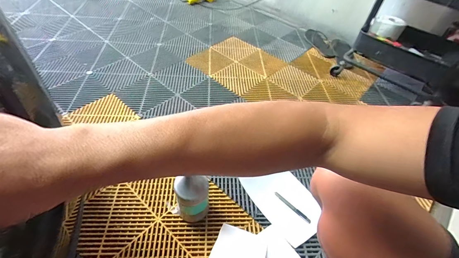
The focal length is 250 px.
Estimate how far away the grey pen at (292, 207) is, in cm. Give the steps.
Opposite edges: (274, 192), (310, 222)
True size parallel to the image plane ≈ 14.8 cm
Size in pixels = √((310 − 274)² + (222 − 192)²) = 47 px
Depth = focal length × true size / size in pixels = 250 × 14.8 / 47 = 78.7 cm
